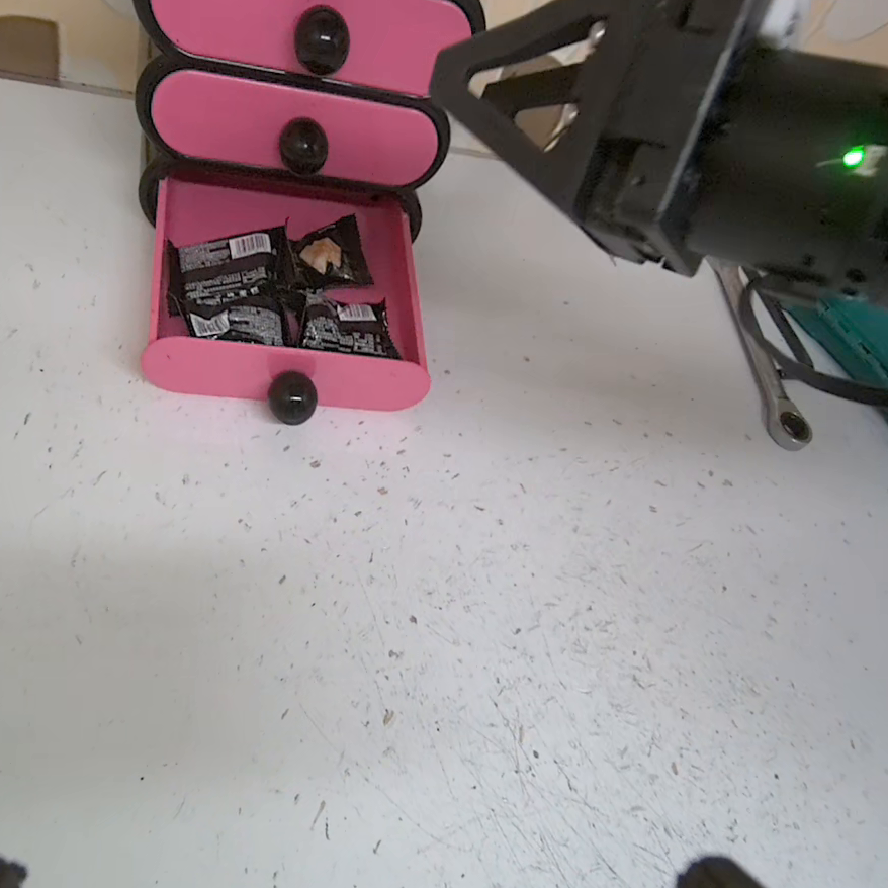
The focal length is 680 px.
length (the drawer at pixel (227, 114)) = 7.6 inches
measured depth of the DRYCAKE packet at pixel (240, 266) = 17.1 inches
sensor-to-drawer at pixel (227, 114) distance = 16.0 inches
